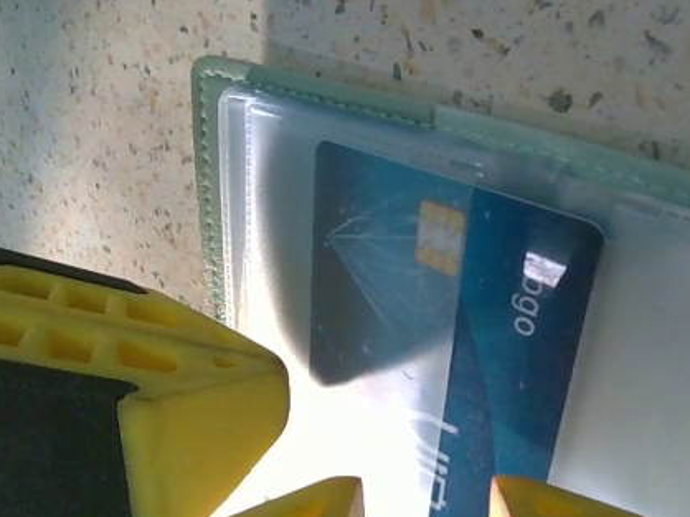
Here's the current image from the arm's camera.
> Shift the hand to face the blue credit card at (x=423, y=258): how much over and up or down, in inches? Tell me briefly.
0.0 inches to the left and 1.0 inches up.
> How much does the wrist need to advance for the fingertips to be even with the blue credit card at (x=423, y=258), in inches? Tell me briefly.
Close to 1.1 inches.
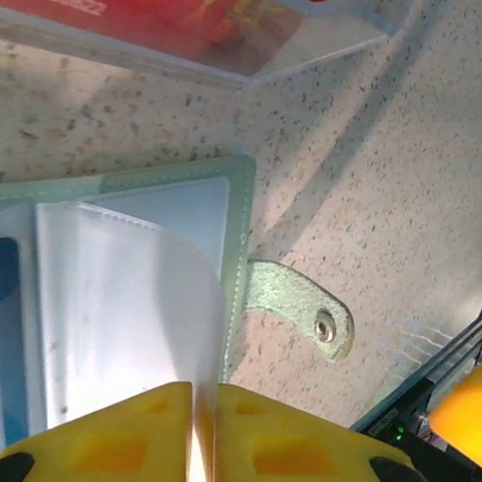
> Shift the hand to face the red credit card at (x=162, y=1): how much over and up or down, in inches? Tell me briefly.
0.3 inches to the left and 2.9 inches up.
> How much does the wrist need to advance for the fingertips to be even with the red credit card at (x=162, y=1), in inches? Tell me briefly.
Close to 1.3 inches.
